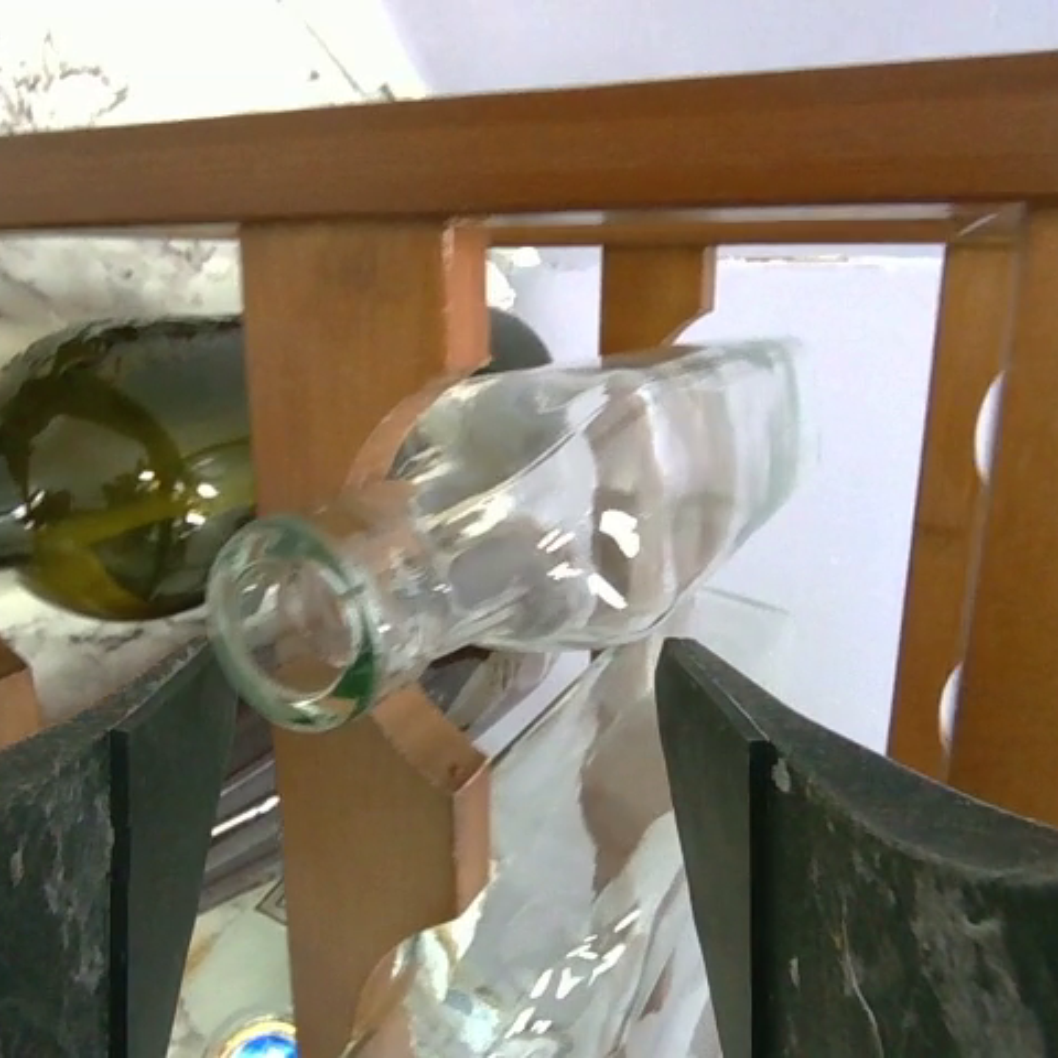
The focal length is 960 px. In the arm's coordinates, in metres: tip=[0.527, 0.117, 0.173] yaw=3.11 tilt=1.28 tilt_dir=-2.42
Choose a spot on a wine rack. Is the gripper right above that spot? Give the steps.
Wine rack: pixel (534, 144)
Where the gripper would land: (450, 656)
Offset right in the image ≈ -0.009 m (measured in the arm's xy plane; from this camera angle, the point appears right of the landing spot)
Offset up in the image ≈ 0.072 m
Image right, in the arm's axes = (cos(yaw), sin(yaw)) = (cos(3.11), sin(3.11)) = (-1.000, 0.032)
Image up, in the arm's axes = (-sin(yaw), cos(yaw)) = (-0.032, -1.000)
Move = offset right × image right + offset up × image up = -0.009 × (-1.000, 0.032) + 0.072 × (-0.032, -1.000) = (0.007, -0.072) m
Target = tip + move = (0.527, 0.117) + (0.007, -0.072) = (0.534, 0.045) m
Distance to move = √(0.007² + (-0.072)²) = 0.072 m
Lined up (within 0.02 m)? 0.072 ≥ 0.02, so no
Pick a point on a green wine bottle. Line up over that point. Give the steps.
Green wine bottle: pixel (93, 474)
Where the gripper would land: (450, 656)
Offset right in the image ≈ 0.028 m (measured in the arm's xy plane; from this camera angle, the point appears left of the landing spot)
Offset up in the image ≈ 0.023 m
Image right, in the arm's axes = (cos(yaw), sin(yaw)) = (cos(3.11), sin(3.11)) = (-1.000, 0.032)
Image up, in the arm's axes = (-sin(yaw), cos(yaw)) = (-0.032, -1.000)
Move = offset right × image right + offset up × image up = 0.028 × (-1.000, 0.032) + 0.023 × (-0.032, -1.000) = (-0.029, -0.022) m
Target = tip + move = (0.527, 0.117) + (-0.029, -0.022) = (0.498, 0.095) m
Distance to move = √((-0.029)² + (-0.022)²) = 0.036 m
Lined up to begin with (within 0.02 m)? 0.036 ≥ 0.02, so no
